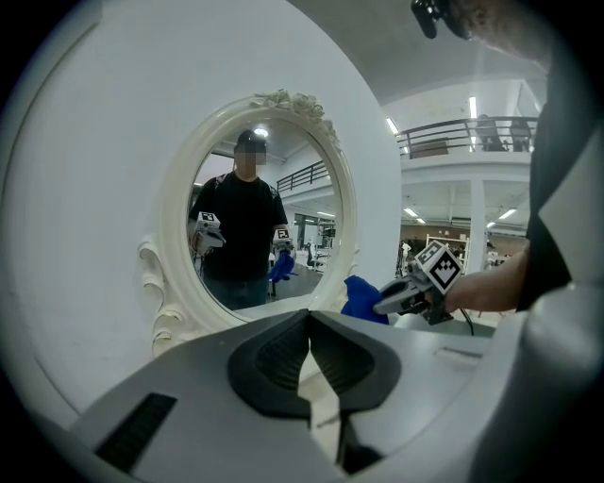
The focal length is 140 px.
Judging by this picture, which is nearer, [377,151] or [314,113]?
[314,113]

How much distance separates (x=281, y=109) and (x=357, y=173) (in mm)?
353

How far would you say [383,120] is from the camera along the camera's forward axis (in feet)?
2.496

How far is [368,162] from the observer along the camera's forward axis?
575 millimetres

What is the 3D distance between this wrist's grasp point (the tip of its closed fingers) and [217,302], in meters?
0.277

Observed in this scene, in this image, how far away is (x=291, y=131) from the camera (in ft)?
1.147

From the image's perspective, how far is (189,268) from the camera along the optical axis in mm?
213

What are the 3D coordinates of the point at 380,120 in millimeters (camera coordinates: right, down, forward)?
(517, -819, 723)

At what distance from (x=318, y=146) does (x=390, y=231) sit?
0.689m

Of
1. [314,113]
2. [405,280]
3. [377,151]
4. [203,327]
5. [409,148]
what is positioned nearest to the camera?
[203,327]

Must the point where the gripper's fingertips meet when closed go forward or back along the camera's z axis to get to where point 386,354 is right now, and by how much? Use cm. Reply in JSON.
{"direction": "back", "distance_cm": 6.5}

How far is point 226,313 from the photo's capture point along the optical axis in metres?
0.281

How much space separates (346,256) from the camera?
1.659ft

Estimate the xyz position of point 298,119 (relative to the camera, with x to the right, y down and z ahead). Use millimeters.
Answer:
(-16, -337, 323)

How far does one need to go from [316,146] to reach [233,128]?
26.8 centimetres

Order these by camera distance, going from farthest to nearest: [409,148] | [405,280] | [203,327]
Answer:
[409,148] → [405,280] → [203,327]

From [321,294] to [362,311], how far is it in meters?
0.206

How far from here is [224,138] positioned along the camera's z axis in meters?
0.234

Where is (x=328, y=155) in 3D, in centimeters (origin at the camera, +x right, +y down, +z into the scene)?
(8.1, -28.3, 42.5)

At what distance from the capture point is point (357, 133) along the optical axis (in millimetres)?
507

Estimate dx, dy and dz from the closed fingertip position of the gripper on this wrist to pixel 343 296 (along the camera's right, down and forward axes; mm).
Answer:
(147, 166, 416)

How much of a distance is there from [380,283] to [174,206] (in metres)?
0.963

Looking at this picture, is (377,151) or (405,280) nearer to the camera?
(405,280)

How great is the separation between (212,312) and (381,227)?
0.790 meters

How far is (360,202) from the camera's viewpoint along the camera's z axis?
53.1 cm

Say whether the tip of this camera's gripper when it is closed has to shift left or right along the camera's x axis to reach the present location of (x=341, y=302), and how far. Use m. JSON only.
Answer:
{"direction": "right", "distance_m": 0.132}
